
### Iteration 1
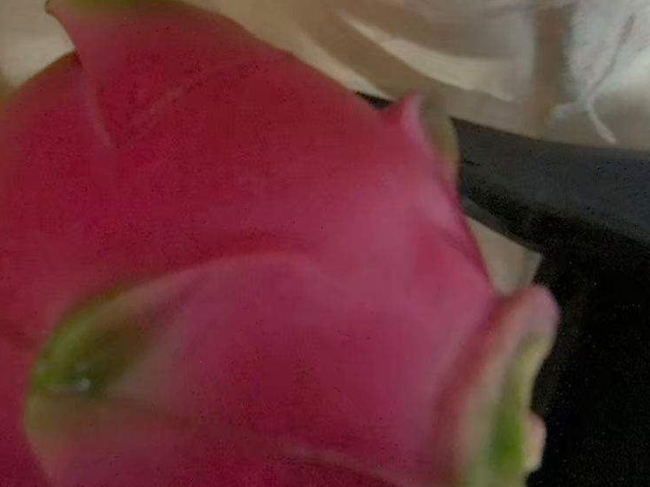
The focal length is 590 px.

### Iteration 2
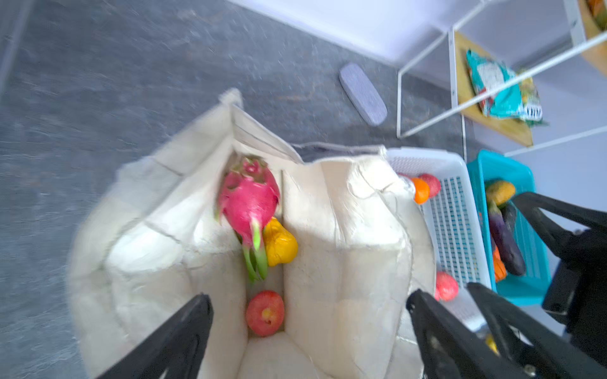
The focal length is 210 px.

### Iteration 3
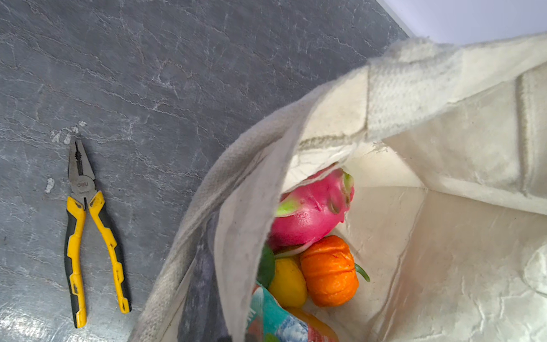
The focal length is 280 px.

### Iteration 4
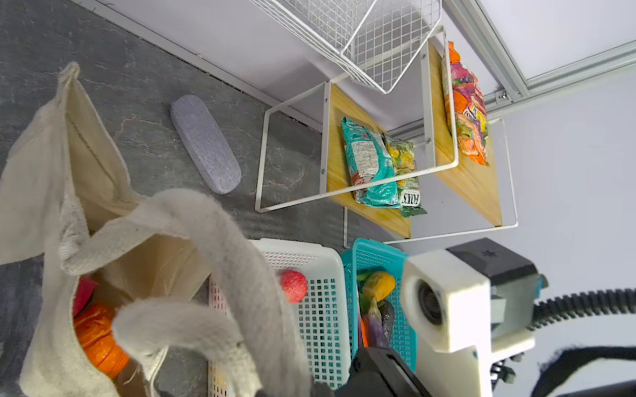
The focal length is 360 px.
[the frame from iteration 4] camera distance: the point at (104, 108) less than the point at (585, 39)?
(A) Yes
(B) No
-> (A) Yes
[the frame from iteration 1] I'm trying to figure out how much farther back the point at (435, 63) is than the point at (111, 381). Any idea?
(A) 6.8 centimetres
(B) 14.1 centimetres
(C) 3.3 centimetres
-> (A) 6.8 centimetres
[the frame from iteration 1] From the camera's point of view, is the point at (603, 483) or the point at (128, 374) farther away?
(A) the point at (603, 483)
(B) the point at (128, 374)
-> (A) the point at (603, 483)
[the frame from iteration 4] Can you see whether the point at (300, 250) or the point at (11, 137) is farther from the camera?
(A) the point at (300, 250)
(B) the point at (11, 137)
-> (A) the point at (300, 250)
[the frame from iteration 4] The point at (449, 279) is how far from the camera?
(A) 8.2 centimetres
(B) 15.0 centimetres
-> (B) 15.0 centimetres
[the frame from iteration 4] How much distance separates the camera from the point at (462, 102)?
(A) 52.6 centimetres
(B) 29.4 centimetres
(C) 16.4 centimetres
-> (A) 52.6 centimetres
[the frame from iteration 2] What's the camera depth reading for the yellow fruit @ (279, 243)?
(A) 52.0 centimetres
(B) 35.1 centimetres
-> (B) 35.1 centimetres
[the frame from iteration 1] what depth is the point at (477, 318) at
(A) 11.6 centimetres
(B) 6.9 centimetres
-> (B) 6.9 centimetres
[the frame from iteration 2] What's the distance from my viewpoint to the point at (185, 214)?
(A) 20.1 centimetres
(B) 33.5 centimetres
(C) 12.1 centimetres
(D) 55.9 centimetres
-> (A) 20.1 centimetres
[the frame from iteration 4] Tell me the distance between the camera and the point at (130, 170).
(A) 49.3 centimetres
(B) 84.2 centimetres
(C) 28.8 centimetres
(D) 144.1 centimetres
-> (A) 49.3 centimetres
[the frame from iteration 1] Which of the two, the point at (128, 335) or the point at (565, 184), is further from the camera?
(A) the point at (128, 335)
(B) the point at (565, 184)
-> (B) the point at (565, 184)
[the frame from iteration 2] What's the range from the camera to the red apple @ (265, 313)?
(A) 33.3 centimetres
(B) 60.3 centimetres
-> (A) 33.3 centimetres
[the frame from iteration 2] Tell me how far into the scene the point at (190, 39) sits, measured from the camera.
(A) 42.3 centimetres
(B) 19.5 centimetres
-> (A) 42.3 centimetres
